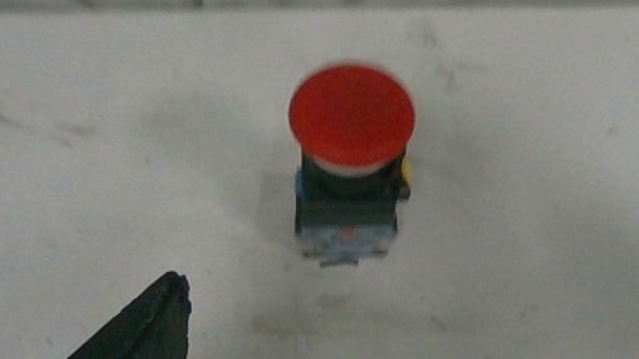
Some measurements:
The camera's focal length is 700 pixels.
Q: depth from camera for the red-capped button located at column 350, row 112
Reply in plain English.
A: In camera coordinates, the red-capped button located at column 350, row 112 has a depth of 20.7 centimeters.
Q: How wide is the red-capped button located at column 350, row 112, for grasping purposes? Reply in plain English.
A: Measured across, the red-capped button located at column 350, row 112 comes to 3.7 centimeters.
